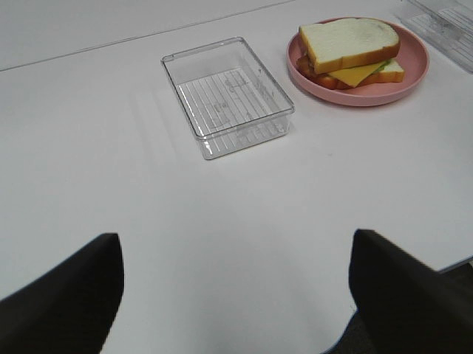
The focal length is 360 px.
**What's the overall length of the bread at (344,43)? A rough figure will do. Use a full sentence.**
The actual length of the bread at (344,43) is close to 135 millimetres.

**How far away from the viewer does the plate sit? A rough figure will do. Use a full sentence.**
The distance from the camera to the plate is 569 millimetres.

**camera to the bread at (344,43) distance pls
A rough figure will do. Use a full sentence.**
The distance between the camera and the bread at (344,43) comes out to 538 millimetres.

